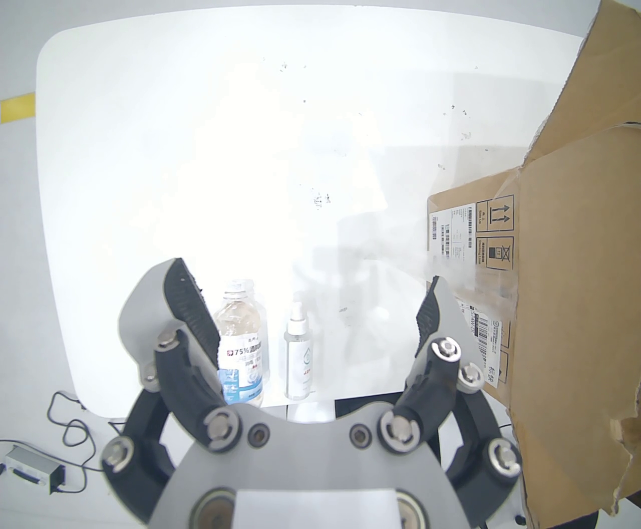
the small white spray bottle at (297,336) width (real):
1.5 inches
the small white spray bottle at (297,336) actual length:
5.5 inches
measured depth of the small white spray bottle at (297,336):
13.2 inches
